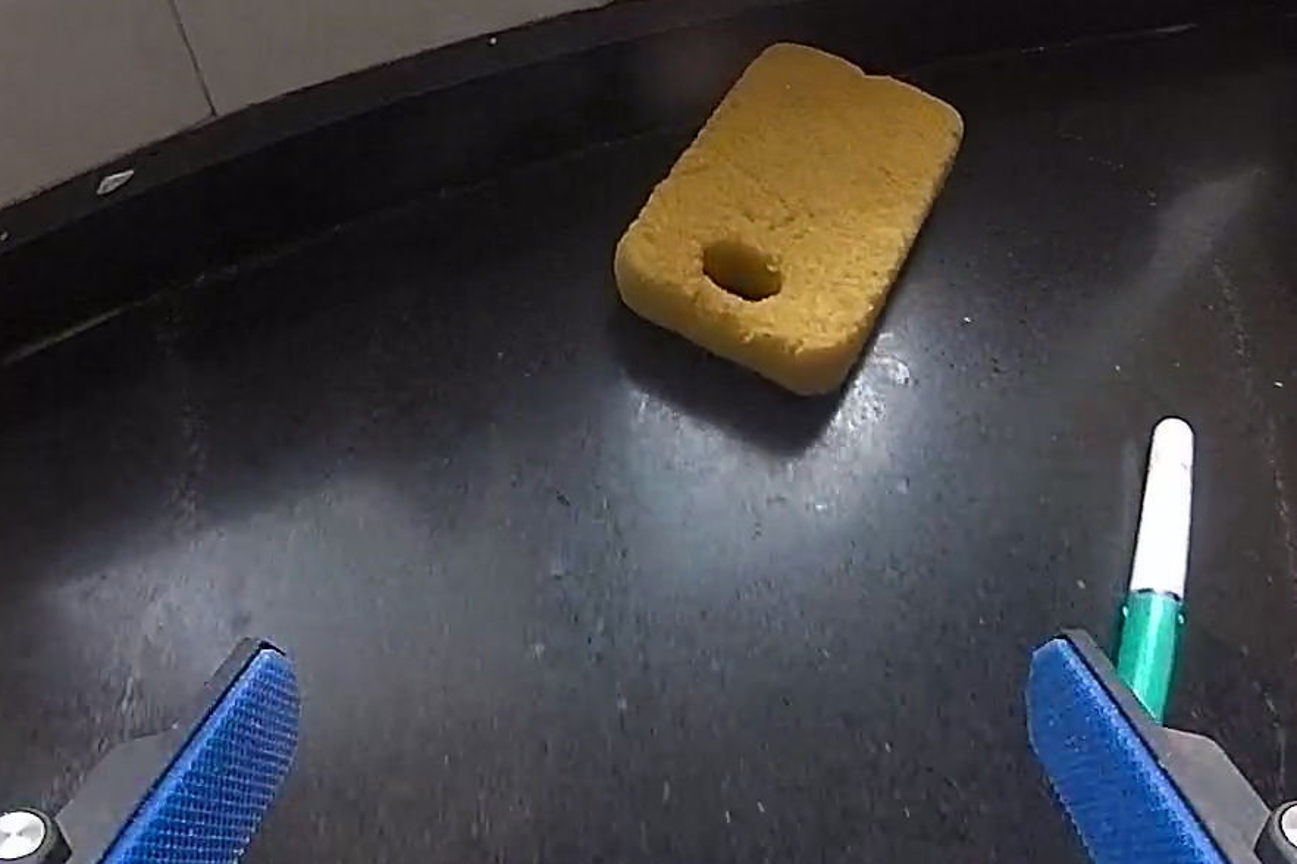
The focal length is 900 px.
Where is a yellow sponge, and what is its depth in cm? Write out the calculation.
Location: (777, 234)
Endpoints: (682, 157), (903, 263)
Span in the image = √((903 - 682)² + (263 - 157)²) = 245 px
Actual span ≈ 6.4 cm
Distance from the camera = focal length × actual span / span in the image = 900 × 6.4 / 245 = 23.5 cm
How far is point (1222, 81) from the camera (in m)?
0.319
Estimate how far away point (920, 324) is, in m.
0.244
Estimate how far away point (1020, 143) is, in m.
0.287
